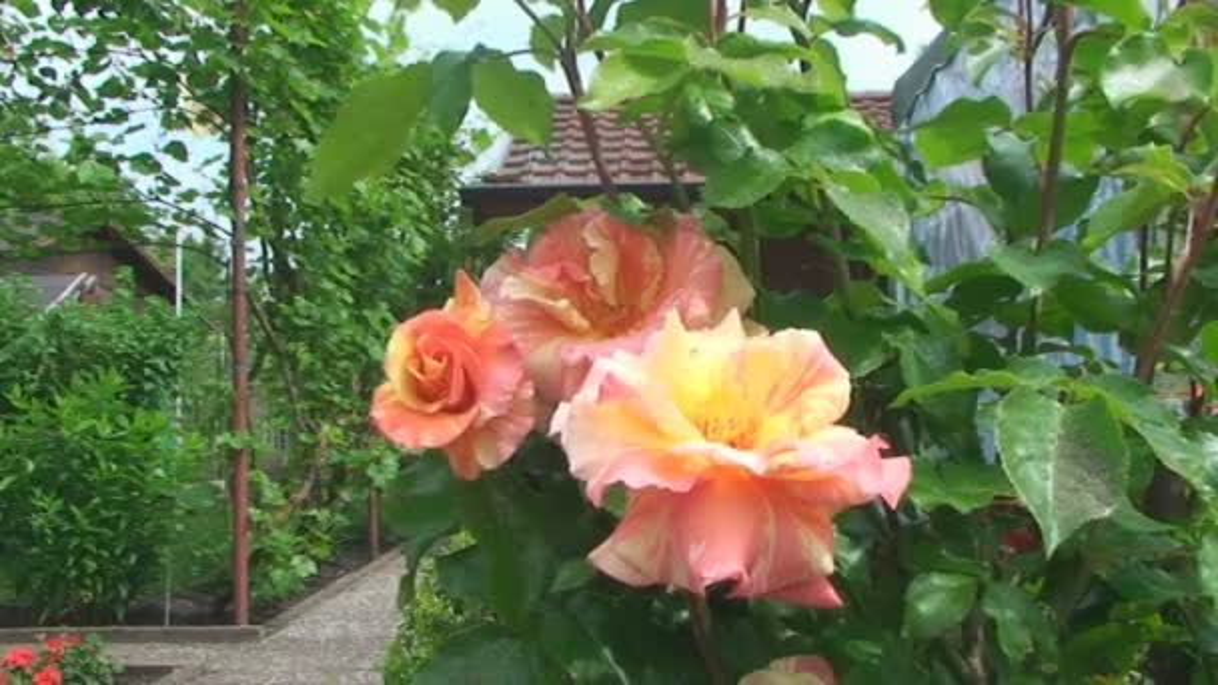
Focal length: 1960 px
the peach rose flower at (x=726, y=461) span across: 103 mm
